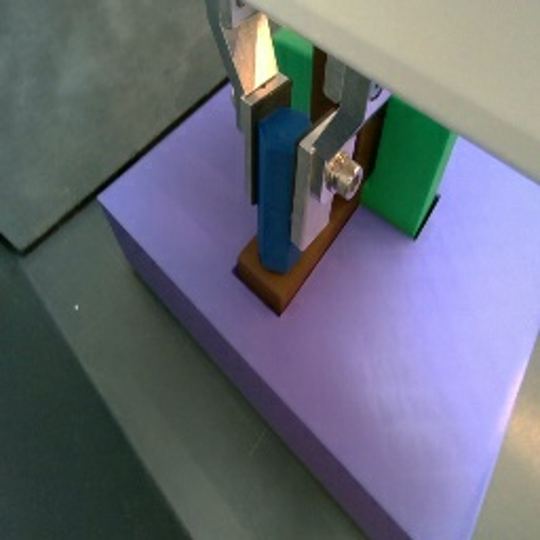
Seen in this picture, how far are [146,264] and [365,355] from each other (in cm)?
13.4

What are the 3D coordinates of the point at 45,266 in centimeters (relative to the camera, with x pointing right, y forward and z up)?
(-17.2, 25.8, 0.3)

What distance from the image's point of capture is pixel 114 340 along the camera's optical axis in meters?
0.23

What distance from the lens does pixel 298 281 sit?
0.16 m

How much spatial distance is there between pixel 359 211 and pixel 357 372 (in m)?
0.07

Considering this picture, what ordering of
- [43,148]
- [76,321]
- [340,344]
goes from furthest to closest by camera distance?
[43,148] → [76,321] → [340,344]

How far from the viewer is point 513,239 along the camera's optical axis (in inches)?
6.97

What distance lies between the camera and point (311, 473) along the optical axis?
180 millimetres

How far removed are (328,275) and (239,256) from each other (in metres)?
0.05

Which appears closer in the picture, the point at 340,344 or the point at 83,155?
the point at 340,344

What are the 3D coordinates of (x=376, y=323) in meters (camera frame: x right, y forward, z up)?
(0.055, 0.159, -0.019)

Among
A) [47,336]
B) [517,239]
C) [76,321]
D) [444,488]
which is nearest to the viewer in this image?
[444,488]

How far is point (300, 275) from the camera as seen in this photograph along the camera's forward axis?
0.17 m

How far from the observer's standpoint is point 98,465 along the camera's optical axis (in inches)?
6.12

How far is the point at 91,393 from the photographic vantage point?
201mm

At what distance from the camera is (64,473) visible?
0.13 metres

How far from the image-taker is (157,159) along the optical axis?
22.3cm

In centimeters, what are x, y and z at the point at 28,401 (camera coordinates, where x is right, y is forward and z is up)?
(-10.7, 14.9, -4.4)

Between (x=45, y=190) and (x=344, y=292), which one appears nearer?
(x=344, y=292)

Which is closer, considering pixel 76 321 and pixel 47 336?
pixel 47 336

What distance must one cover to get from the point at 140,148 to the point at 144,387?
17.5 cm

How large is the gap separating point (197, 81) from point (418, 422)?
30.5 cm

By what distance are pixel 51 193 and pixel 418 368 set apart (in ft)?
0.93
